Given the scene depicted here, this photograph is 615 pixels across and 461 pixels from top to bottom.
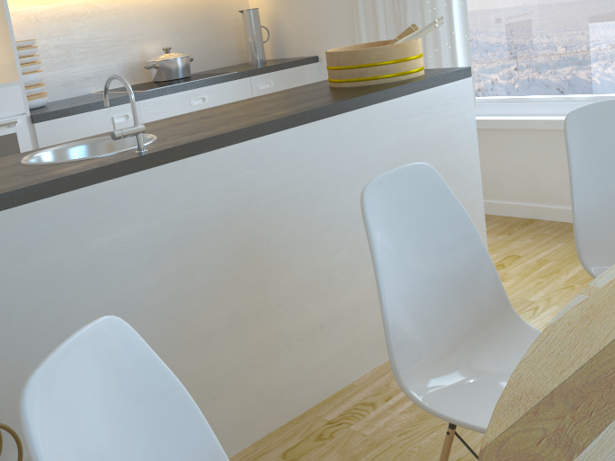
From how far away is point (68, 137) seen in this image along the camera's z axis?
3860 millimetres

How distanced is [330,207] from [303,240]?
0.52ft

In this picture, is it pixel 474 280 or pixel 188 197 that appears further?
pixel 188 197

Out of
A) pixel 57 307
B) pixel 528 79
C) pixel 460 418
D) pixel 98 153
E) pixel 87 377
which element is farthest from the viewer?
pixel 528 79

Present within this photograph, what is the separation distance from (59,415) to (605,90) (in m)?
3.55

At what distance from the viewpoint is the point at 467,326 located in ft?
5.96

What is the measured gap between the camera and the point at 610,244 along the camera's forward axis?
221cm

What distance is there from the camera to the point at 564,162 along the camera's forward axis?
13.4 ft

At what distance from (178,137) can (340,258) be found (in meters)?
0.71

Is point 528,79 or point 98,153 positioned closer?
point 98,153

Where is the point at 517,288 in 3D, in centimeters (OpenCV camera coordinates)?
(87, 24, 341)

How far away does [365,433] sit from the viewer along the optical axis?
245cm

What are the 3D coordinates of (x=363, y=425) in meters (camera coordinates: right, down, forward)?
(0.17, 0.59, 2.50)

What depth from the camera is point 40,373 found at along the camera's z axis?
0.95 m

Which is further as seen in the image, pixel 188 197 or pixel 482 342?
pixel 188 197

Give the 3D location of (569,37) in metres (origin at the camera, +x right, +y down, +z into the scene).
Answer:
(1.30, -0.96, 3.96)

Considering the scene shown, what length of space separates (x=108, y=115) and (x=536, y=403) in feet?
10.9

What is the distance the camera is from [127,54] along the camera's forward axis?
471 centimetres

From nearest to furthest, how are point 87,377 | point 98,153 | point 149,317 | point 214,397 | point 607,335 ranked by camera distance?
point 87,377 < point 607,335 < point 149,317 < point 214,397 < point 98,153

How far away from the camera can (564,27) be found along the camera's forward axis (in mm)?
3968

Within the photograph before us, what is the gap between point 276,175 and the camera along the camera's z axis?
95.6 inches

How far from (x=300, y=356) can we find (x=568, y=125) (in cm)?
108

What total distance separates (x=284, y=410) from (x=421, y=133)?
3.62 ft
